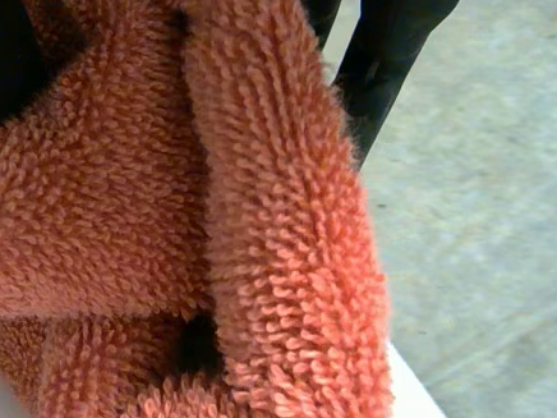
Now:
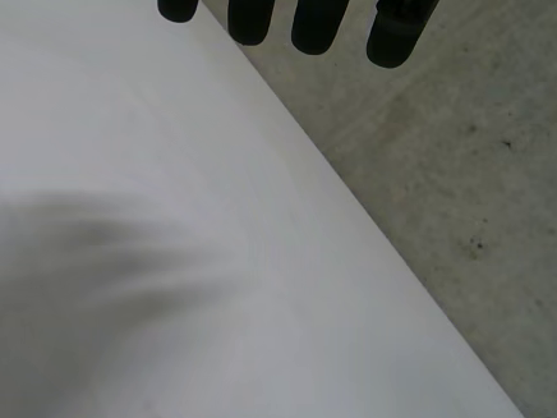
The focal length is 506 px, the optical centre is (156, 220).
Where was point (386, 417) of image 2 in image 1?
out of view
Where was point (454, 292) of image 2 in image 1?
out of view
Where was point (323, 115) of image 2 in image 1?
[426, 343]
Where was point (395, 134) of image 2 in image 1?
[523, 383]
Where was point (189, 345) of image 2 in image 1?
out of view
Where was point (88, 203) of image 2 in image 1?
out of view
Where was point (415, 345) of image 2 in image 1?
out of view
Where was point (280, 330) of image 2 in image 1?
out of view
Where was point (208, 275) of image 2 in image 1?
out of view
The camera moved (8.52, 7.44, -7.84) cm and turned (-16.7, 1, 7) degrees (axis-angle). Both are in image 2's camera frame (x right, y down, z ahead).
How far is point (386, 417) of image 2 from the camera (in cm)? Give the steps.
In image 1: out of view, so can't triangulate
Depth ~ 33.3 cm
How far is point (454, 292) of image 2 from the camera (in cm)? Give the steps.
In image 1: out of view, so can't triangulate
Depth ~ 59.3 cm
